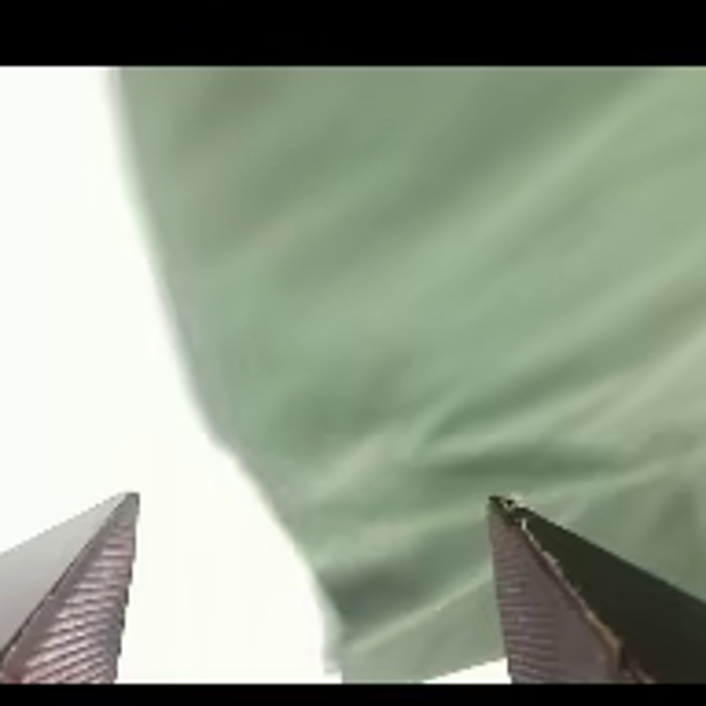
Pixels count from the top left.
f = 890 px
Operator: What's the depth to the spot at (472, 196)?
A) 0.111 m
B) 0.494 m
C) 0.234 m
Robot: C) 0.234 m
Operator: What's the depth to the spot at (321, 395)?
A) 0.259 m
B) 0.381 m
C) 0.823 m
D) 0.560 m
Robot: A) 0.259 m
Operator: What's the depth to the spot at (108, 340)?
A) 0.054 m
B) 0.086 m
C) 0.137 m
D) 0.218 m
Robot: D) 0.218 m
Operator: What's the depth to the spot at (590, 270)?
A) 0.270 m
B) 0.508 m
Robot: A) 0.270 m
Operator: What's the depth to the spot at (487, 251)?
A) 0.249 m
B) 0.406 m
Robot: A) 0.249 m
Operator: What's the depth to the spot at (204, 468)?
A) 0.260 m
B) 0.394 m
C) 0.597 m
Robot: A) 0.260 m
